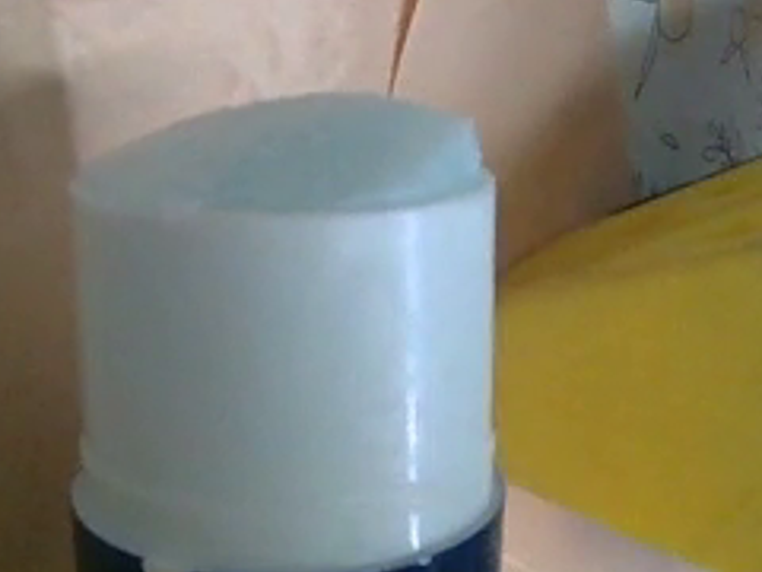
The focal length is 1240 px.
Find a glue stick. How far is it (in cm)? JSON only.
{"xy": [287, 497], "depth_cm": 6.0}
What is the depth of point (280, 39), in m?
0.10
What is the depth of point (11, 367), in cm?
8.8
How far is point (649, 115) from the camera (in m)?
0.16
